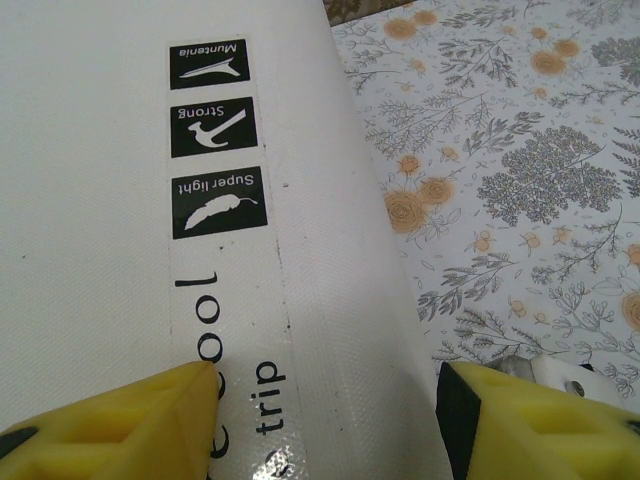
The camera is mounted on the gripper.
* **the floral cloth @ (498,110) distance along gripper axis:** 37.5 centimeters
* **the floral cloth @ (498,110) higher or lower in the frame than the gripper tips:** higher
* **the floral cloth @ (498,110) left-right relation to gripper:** right
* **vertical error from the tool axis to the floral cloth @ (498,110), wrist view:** up 1.5 centimeters
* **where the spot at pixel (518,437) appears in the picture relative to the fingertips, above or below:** below
